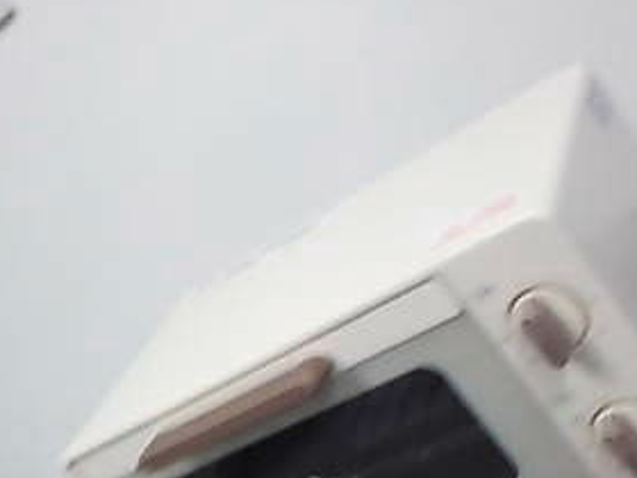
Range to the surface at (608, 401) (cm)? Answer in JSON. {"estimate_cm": 49.6}
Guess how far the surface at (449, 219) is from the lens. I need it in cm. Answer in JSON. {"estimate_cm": 53.2}
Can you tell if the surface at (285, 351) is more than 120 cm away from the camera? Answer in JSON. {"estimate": false}
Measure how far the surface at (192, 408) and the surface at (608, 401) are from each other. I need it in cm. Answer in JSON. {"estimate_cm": 22.9}
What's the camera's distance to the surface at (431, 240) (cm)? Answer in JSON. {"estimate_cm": 52.3}
